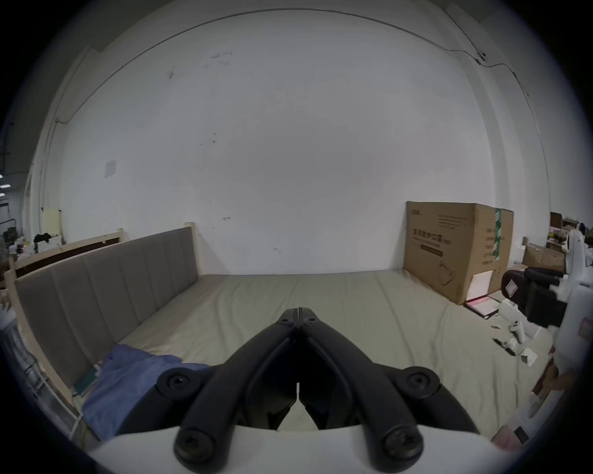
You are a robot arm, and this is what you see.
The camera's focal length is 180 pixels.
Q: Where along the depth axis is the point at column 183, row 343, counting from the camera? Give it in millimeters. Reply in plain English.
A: Looking through the camera, the point at column 183, row 343 is about 464mm away.
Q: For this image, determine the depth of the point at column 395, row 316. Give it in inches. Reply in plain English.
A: Measured from the camera, the point at column 395, row 316 is 23.8in away.
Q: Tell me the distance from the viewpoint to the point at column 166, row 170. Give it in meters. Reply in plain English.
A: The camera is separated from the point at column 166, row 170 by 1.022m.
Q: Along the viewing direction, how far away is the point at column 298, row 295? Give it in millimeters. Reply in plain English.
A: The point at column 298, row 295 is at a depth of 861mm.
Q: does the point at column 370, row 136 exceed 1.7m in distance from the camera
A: No.
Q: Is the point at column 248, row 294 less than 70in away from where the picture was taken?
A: Yes.
